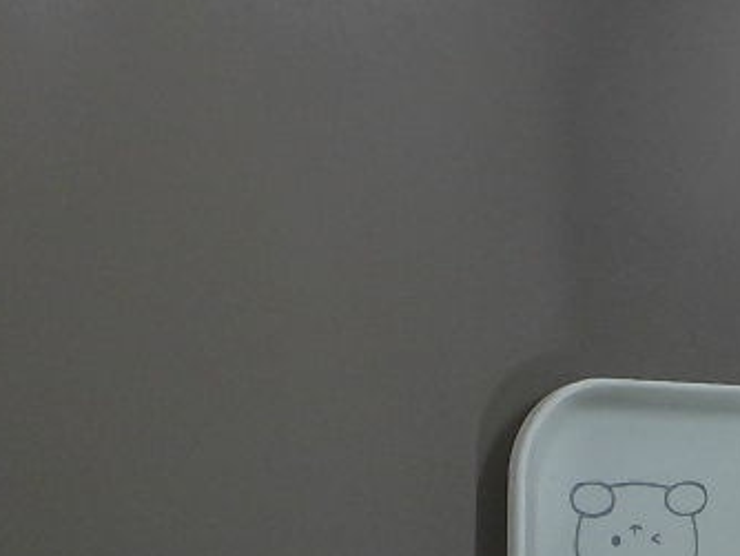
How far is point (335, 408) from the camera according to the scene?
1.102 feet

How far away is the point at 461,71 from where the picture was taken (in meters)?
0.366

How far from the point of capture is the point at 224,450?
0.320m

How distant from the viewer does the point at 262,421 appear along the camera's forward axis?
0.326 meters

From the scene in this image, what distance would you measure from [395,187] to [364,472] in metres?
0.095

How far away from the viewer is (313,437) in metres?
0.332

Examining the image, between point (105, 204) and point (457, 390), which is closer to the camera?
point (105, 204)

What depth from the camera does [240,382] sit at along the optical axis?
1.063 ft

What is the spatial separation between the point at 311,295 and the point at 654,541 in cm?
15.6

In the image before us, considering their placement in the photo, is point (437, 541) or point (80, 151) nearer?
point (80, 151)

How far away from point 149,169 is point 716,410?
22.9 cm

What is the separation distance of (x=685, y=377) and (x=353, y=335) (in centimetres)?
13.6

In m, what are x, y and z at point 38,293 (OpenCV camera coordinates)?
(-0.097, 0.004, 0.302)

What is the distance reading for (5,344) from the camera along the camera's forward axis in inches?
11.69

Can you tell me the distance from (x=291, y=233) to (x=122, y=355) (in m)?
0.066

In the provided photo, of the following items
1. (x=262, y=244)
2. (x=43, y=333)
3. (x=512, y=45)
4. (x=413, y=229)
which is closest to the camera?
(x=43, y=333)

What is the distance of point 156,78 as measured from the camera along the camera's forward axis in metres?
0.321

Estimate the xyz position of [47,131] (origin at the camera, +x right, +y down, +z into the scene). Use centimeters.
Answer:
(-9.7, -4.4, 30.6)

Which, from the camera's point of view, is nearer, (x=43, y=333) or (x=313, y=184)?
(x=43, y=333)

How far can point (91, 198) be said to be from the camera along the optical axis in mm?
310

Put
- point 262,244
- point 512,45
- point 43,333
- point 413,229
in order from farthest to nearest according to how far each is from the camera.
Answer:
point 512,45 → point 413,229 → point 262,244 → point 43,333

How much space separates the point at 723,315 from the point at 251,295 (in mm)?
191

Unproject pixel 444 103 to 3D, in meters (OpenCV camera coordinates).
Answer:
(0.026, -0.062, 0.362)
